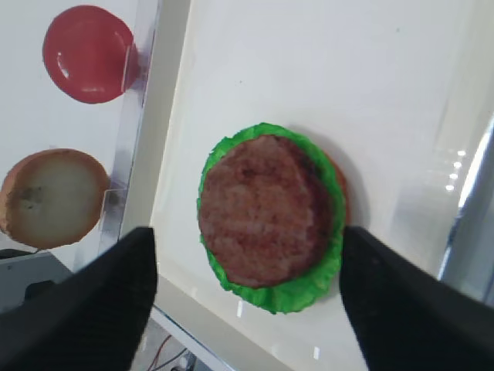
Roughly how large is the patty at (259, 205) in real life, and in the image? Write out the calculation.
Physical size ≈ 8.4 cm
Edge pixels: (232, 149), (295, 277)
Size in pixels = √((295 - 232)² + (277 - 149)²) = 143 px
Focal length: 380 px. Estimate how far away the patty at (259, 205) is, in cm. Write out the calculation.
Distance = focal length · physical size / size in pixels = 380 · 8.4 / 143 = 22.3 cm
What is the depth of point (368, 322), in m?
0.099
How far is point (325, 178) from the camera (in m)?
0.217
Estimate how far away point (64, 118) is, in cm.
45.4
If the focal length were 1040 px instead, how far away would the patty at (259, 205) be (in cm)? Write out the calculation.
Distance = focal length · physical size / size in pixels = 1040 · 8.4 / 143 = 61.1 cm
